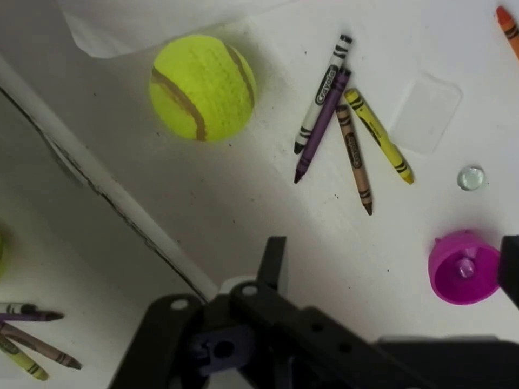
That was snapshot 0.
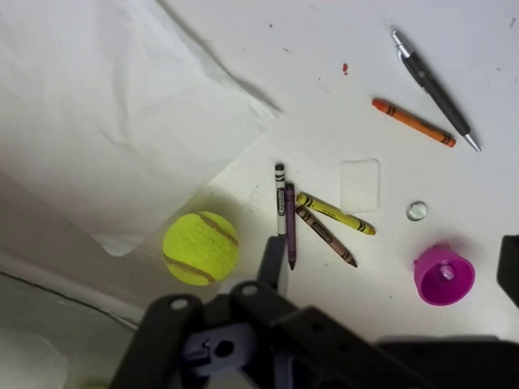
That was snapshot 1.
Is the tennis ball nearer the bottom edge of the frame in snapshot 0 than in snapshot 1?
no
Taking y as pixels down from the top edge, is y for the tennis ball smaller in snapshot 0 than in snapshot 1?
yes
